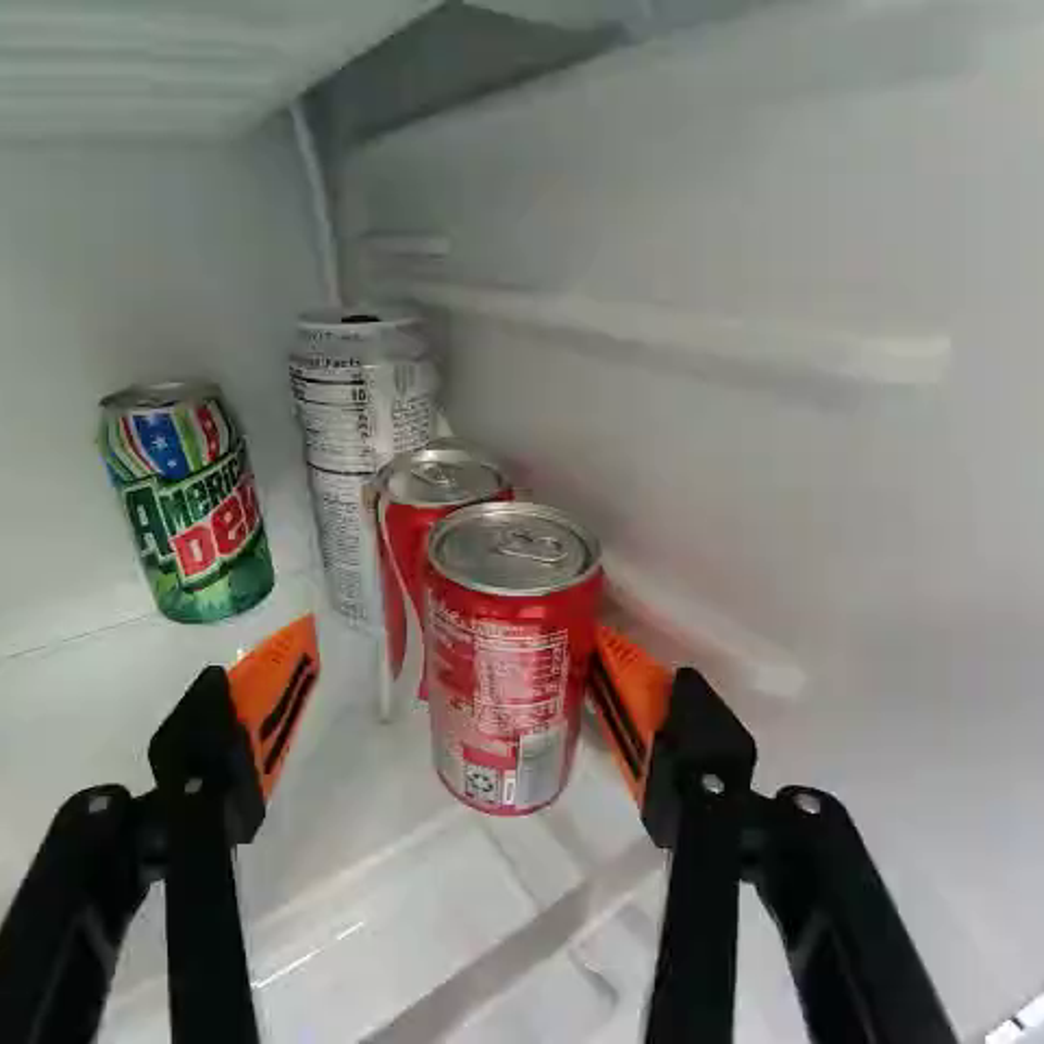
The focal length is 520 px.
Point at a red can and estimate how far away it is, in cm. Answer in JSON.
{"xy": [512, 577], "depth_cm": 14.7}
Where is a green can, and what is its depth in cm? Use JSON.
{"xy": [175, 451], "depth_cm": 23.5}
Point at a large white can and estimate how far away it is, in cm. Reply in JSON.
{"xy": [364, 370], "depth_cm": 21.0}
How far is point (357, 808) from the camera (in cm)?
37.4
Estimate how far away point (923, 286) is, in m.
0.10
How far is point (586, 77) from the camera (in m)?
0.14
